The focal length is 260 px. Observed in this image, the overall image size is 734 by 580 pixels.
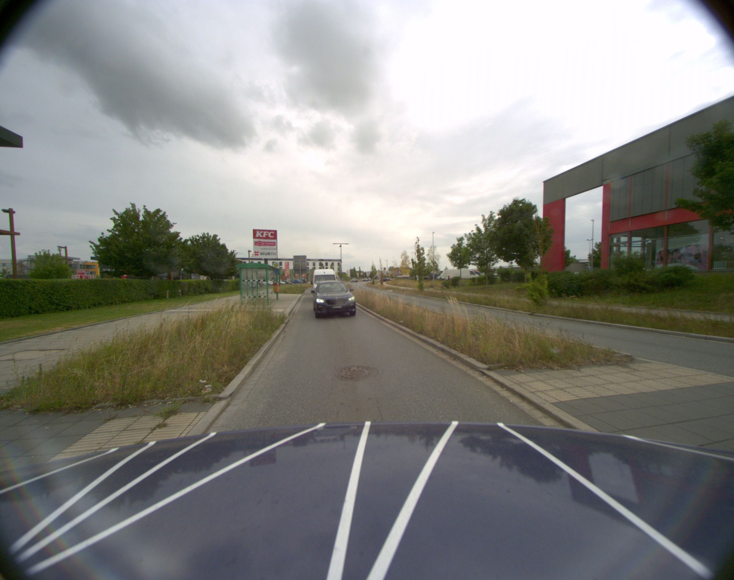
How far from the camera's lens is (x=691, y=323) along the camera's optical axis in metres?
8.57

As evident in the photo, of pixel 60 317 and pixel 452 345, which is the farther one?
pixel 60 317

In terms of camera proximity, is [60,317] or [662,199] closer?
[60,317]

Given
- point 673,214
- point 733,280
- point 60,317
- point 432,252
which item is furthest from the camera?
point 432,252

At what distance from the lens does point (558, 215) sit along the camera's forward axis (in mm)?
27328

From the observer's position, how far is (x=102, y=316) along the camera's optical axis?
428 inches

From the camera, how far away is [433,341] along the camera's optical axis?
6402 mm

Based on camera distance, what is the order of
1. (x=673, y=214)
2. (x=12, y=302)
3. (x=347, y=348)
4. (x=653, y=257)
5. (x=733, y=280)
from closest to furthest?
1. (x=347, y=348)
2. (x=12, y=302)
3. (x=733, y=280)
4. (x=673, y=214)
5. (x=653, y=257)

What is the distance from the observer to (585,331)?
8.37m

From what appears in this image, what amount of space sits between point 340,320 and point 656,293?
1757 cm

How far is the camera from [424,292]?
24602 millimetres

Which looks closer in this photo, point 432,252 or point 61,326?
point 61,326

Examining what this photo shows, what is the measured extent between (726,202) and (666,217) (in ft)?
34.9

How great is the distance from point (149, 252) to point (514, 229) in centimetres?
2785

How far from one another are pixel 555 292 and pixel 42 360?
25.2 m

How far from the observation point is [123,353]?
5047 millimetres

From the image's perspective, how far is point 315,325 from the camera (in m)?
10.6

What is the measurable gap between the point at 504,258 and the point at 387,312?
17.9 meters

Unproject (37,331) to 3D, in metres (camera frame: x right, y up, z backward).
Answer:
(-9.85, -1.16, -7.68)

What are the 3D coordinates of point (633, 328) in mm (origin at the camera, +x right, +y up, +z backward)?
(8706, -1168, -8461)

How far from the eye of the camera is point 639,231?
2362 centimetres

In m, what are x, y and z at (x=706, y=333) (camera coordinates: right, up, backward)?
(9.45, -1.14, -7.20)

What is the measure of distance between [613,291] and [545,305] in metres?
6.26
